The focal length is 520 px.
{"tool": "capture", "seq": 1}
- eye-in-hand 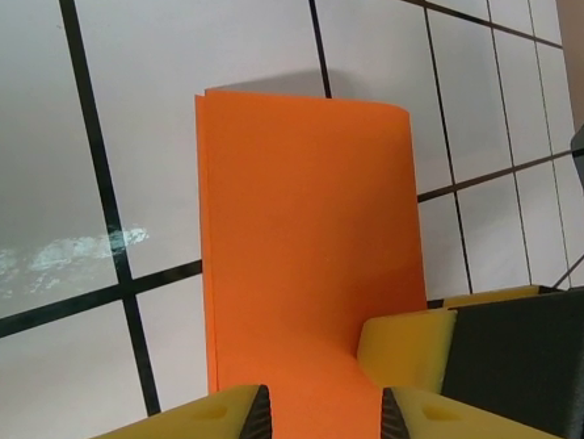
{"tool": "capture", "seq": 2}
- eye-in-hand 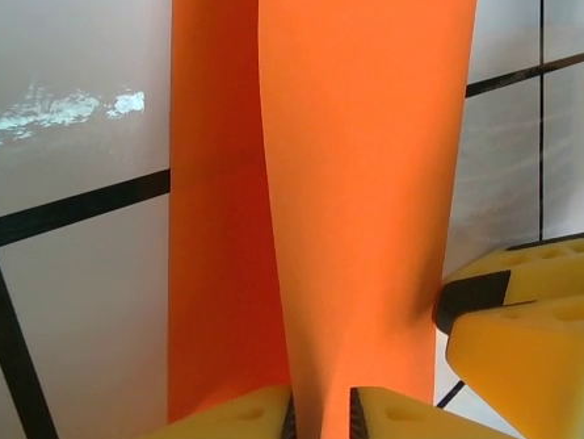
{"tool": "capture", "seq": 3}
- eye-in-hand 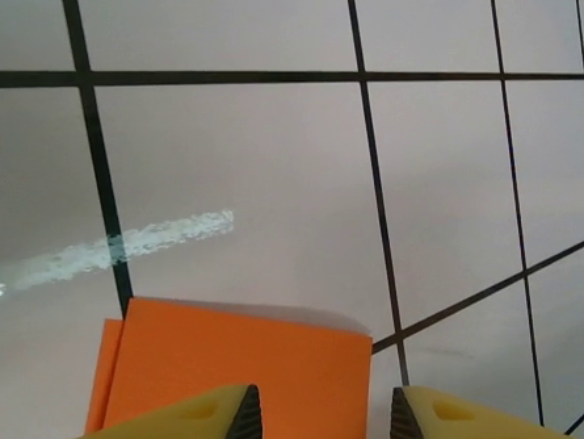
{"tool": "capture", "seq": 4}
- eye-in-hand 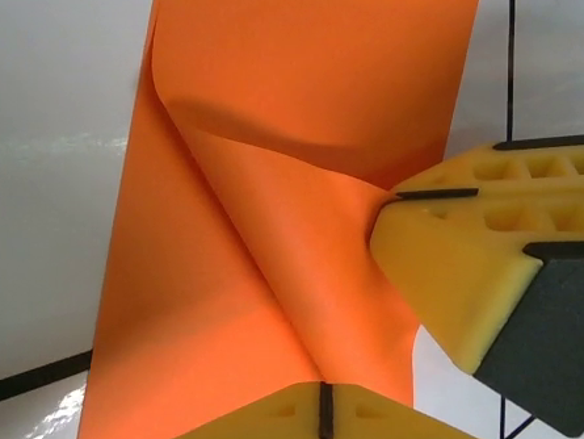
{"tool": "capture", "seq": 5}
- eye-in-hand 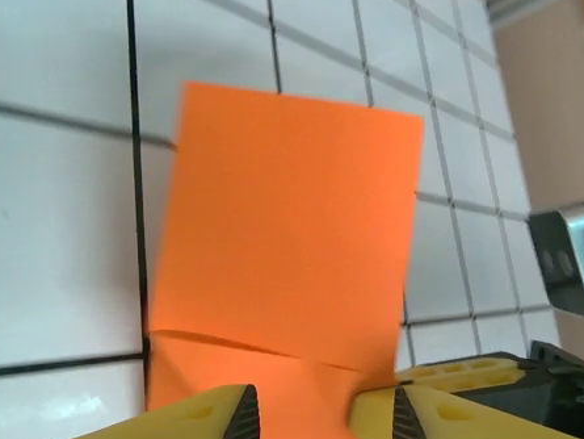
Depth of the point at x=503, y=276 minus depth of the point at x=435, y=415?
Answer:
42.1 centimeters
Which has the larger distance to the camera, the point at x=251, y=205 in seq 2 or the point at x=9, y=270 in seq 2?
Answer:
The point at x=251, y=205 in seq 2
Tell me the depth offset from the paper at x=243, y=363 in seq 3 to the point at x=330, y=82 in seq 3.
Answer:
2.5 centimeters
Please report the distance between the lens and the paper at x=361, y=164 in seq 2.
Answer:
12.3 centimeters
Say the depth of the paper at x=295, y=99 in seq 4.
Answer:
12.6 centimeters
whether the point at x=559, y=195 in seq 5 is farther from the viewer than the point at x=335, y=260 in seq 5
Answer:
Yes
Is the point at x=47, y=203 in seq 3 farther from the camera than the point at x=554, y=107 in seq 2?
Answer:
No
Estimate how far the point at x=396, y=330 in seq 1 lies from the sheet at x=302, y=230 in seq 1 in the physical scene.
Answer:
4.5 centimeters
